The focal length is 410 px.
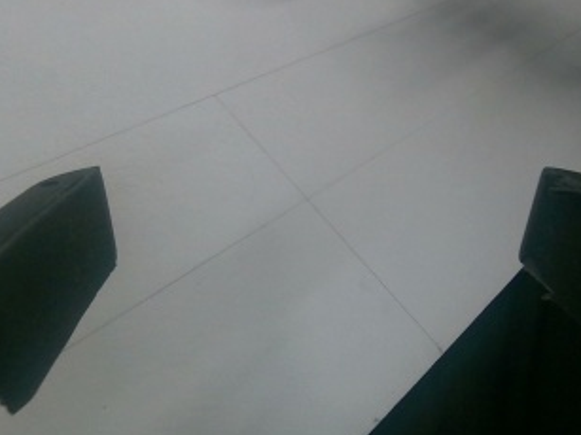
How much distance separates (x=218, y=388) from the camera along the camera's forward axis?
17.7cm

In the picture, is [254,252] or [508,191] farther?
[508,191]

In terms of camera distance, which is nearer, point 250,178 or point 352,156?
point 250,178

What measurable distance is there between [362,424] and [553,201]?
0.140 metres

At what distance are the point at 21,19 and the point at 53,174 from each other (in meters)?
0.125

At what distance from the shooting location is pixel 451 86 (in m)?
0.317

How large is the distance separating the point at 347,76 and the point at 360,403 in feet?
0.713

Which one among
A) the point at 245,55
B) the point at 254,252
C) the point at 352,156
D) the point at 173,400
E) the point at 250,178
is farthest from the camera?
the point at 245,55

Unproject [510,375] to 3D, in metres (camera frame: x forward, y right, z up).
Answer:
(0.210, 0.113, -0.081)

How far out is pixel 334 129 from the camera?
0.268 meters

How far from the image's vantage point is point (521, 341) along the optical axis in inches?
8.64

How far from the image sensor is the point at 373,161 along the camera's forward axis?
10.28 inches

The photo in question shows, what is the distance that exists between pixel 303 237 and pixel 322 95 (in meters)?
0.112

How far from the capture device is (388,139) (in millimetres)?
274

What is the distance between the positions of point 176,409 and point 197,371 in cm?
1.7

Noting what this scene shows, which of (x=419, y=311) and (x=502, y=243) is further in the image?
(x=502, y=243)

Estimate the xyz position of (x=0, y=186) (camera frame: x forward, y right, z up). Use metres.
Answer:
(0.202, -0.143, 0.015)

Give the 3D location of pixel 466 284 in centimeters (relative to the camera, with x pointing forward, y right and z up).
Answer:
(22.9, 9.9, -3.8)

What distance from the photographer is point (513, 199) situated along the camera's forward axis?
270 mm

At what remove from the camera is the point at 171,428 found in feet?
0.543

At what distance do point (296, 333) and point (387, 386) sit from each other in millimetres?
49

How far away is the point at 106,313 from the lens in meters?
0.183

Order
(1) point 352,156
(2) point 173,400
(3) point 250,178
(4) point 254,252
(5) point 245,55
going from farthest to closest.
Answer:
1. (5) point 245,55
2. (1) point 352,156
3. (3) point 250,178
4. (4) point 254,252
5. (2) point 173,400
